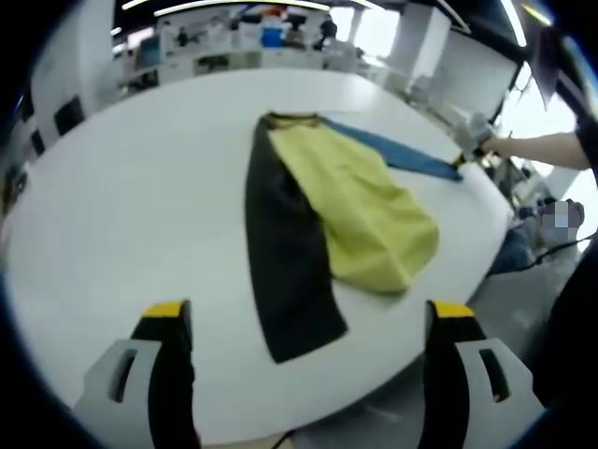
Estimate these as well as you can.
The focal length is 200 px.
Input: Taking depth into account, what's the distance between the spot at pixel (457,137) and the spot at pixel (421,164)?
1) 349.0 cm 2) 202.4 cm
Output: 2
Input: More than 10 cm between the camera and the spot at pixel (255,213)?
1) No 2) Yes
Output: 2
Input: Farther one, the spot at pixel (441,120) or the spot at pixel (299,247)?
1) the spot at pixel (299,247) 2) the spot at pixel (441,120)
Output: 2
Input: Determine the additional camera distance of the spot at pixel (421,164) over the garment at pixel (327,224).
1) 45.9 cm 2) 17.5 cm 3) 74.4 cm 4) 28.3 cm
Output: 2
Input: Estimate how far from the lens the spot at pixel (157,136) is.
1) 35.6 cm 2) 62.5 cm 3) 109.9 cm 4) 193.3 cm
Output: 1
Input: Estimate how far from the lens the spot at pixel (457,137) is.
1) 163.8 cm 2) 320.1 cm
Output: 1
Input: From this vantage point, how far off is the spot at pixel (406,85)?
1) 92.5 cm 2) 504.3 cm 3) 162.8 cm 4) 286.5 cm
Output: 4
Input: The garment at pixel (327,224) to the spot at pixel (406,85), how far?
1) 711.7 cm 2) 415.7 cm
Output: 2
